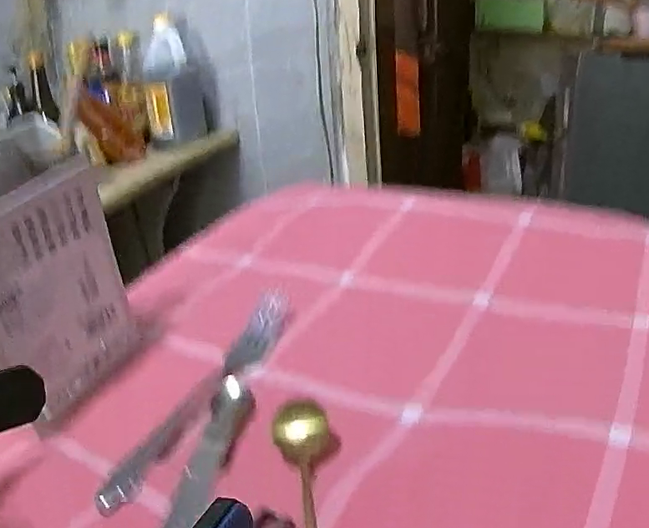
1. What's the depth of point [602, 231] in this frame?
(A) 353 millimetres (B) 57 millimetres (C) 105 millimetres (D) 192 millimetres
A
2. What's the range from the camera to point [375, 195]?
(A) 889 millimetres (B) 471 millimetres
B
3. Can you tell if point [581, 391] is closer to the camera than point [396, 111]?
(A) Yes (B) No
A
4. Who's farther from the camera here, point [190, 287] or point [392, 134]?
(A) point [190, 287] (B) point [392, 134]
B
